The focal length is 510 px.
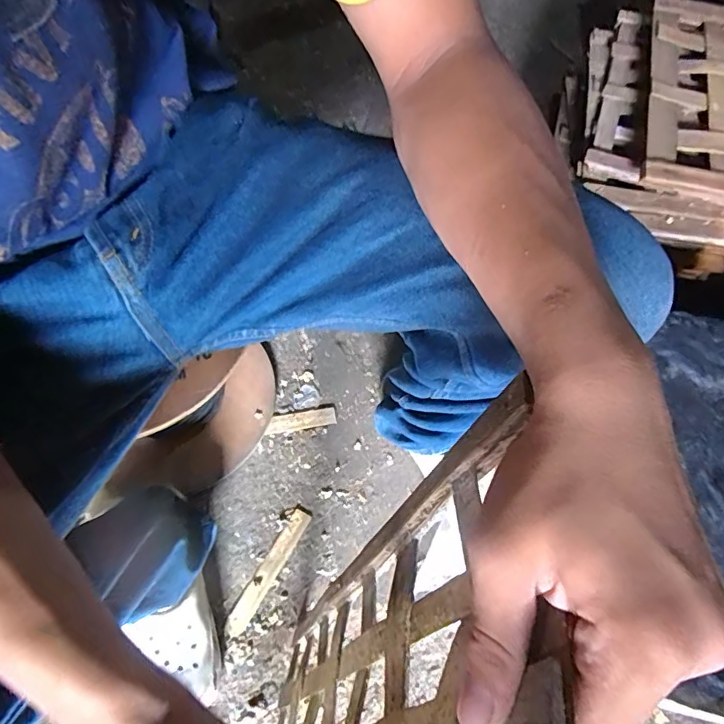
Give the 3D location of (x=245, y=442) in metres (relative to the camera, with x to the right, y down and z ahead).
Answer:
(-0.165, 0.113, 0.720)

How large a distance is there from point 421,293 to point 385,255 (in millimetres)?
35

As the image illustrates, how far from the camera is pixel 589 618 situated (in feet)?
0.509

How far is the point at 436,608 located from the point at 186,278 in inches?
10.54

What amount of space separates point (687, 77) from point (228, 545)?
878 mm

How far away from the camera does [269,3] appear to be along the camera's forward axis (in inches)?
44.85

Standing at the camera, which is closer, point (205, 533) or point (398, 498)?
point (205, 533)

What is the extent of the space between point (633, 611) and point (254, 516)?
61.4 centimetres

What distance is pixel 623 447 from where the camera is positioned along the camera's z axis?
0.560 feet

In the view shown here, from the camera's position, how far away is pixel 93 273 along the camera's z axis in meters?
0.333

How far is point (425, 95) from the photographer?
28.7 cm

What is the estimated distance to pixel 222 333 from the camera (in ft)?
1.262

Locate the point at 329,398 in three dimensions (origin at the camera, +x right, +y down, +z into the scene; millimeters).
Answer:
(-49, 56, 775)

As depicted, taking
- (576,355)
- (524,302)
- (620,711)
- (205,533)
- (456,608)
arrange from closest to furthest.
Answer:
(620,711) < (576,355) < (524,302) < (456,608) < (205,533)

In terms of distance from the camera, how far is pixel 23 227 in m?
0.301

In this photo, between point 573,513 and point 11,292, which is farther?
point 11,292

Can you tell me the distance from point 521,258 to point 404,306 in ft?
0.401

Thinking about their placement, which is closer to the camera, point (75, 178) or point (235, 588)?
point (75, 178)

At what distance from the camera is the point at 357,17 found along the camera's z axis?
0.947 ft

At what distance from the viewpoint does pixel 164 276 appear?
355mm

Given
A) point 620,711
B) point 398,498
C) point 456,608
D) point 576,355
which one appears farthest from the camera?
point 398,498

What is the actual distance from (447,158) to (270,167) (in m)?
0.154

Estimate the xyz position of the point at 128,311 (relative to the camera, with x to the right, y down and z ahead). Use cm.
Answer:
(-15.9, -3.5, 34.7)
